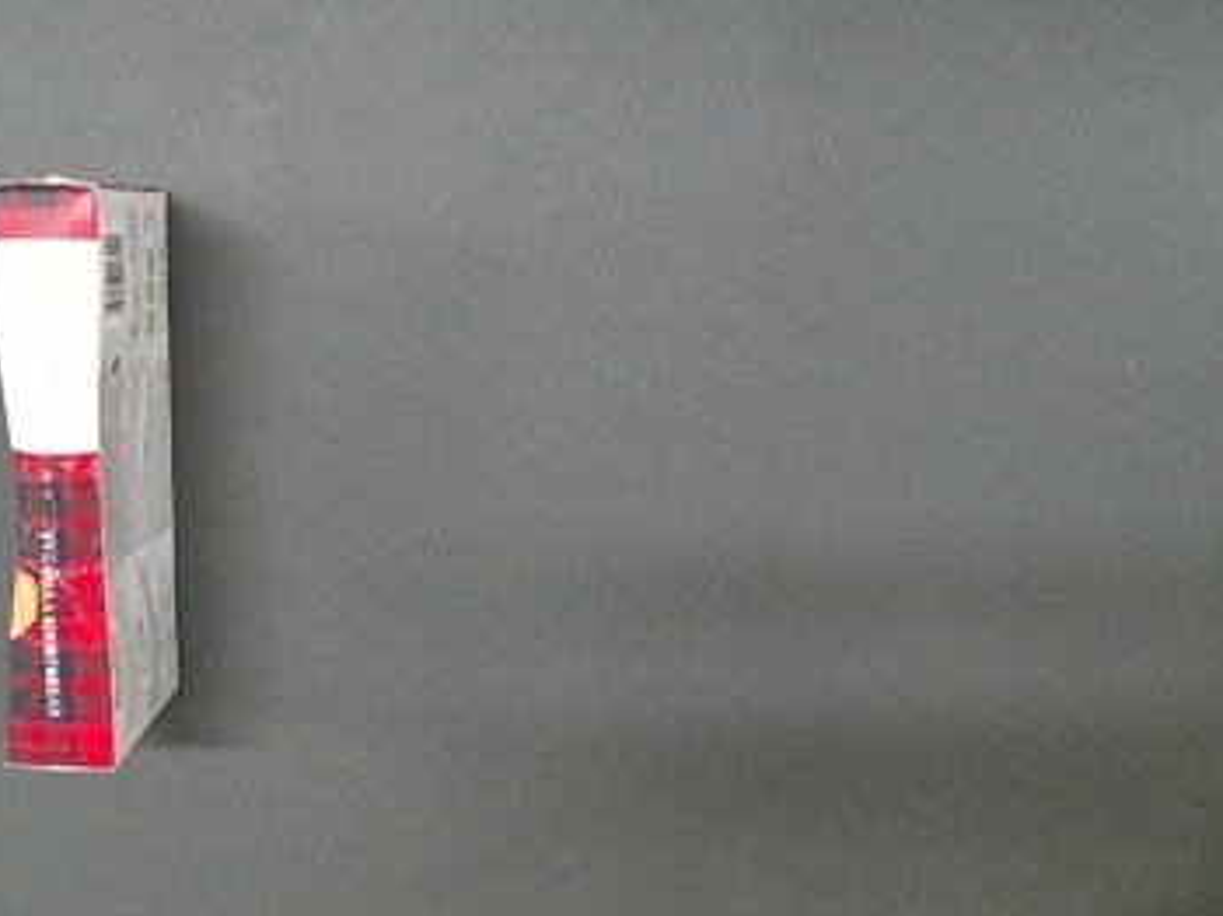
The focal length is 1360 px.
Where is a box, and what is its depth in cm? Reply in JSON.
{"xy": [71, 246], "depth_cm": 43.4}
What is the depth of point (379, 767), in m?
0.577
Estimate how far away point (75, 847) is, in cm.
58.4
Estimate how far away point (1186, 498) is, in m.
0.549
